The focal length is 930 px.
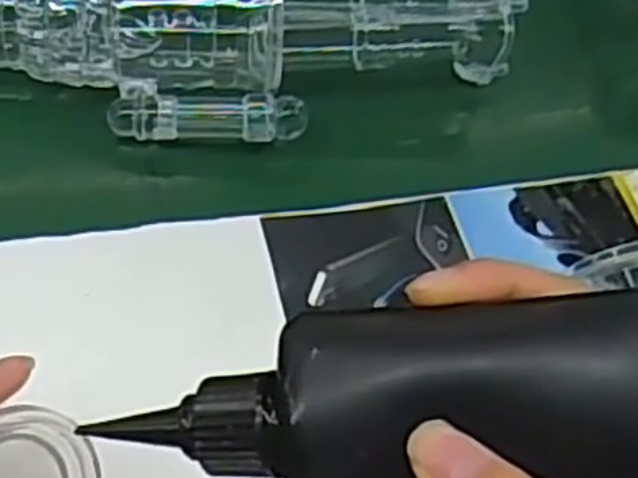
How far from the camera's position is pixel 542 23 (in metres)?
0.637

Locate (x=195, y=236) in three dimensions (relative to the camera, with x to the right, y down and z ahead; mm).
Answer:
(-57, -1, 430)

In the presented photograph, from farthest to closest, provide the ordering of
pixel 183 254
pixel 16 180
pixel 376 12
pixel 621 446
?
1. pixel 16 180
2. pixel 376 12
3. pixel 183 254
4. pixel 621 446

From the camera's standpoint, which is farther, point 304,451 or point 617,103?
point 617,103

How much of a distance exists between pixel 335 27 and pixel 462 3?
0.066 m

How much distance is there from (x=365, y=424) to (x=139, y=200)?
2.516ft

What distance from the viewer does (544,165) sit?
2.058 feet

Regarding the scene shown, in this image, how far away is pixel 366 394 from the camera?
0.726 feet

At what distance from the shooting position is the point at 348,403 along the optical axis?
222 mm

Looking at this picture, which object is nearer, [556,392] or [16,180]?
[556,392]

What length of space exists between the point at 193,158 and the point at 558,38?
0.907ft

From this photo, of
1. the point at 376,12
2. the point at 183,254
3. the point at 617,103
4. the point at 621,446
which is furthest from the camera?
the point at 617,103

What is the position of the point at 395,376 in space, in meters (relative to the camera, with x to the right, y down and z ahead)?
(0.017, 0.032, 0.221)

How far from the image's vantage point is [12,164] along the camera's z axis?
3.048 feet

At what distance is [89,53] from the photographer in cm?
44.8

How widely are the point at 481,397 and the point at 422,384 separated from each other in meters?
0.013

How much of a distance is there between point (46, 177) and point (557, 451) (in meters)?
0.815

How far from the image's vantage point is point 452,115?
540 millimetres

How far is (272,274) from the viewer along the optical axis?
1.402 feet

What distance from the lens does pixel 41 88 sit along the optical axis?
0.487 meters

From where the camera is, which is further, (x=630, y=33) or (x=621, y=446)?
(x=630, y=33)

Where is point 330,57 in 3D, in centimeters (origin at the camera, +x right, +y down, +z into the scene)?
(0.5, -9.8, 50.7)

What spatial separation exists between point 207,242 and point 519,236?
151 millimetres
